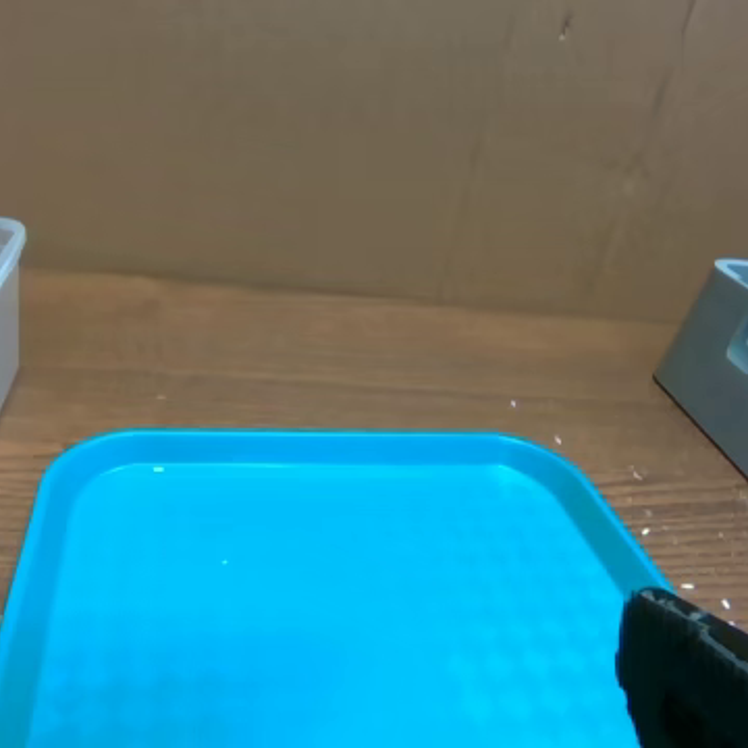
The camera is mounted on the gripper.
Operator: L/R offset to the teal tray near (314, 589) from the tips, in millimeters? Return JSON. Positive means right.
Robot: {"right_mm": 6}
Operator: Would the hand remain short of the teal tray following a 310 millimetres forward move along its axis? Return JSON.
Robot: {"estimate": false}
